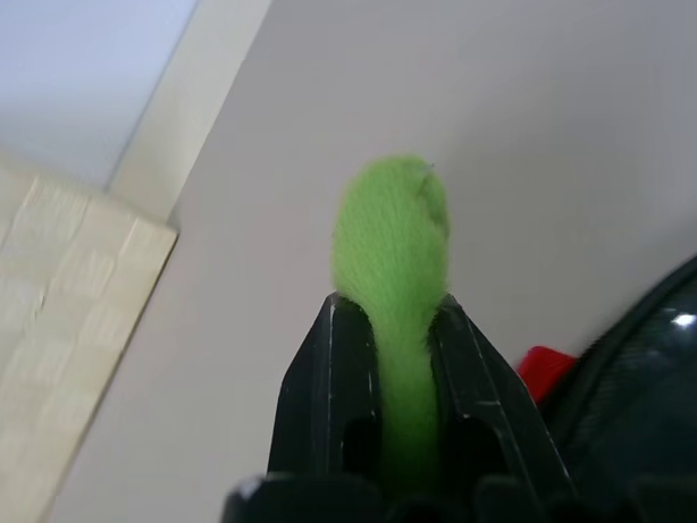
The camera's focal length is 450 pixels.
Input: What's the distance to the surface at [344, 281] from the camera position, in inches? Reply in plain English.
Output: From where the picture was taken, the surface at [344, 281] is about 3.1 in away.
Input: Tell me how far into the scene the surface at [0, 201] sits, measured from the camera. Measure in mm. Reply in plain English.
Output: Seen from the camera, the surface at [0, 201] lies at a depth of 261 mm.
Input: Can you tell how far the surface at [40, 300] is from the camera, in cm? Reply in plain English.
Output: The camera is separated from the surface at [40, 300] by 28.4 cm.
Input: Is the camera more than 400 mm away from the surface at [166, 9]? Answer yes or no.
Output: Yes.
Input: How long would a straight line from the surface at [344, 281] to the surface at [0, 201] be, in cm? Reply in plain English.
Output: Straight-line distance, the surface at [344, 281] to the surface at [0, 201]: 27.7 cm.
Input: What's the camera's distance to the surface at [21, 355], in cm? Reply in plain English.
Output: Relative to the camera, the surface at [21, 355] sits at a depth of 28.5 cm.
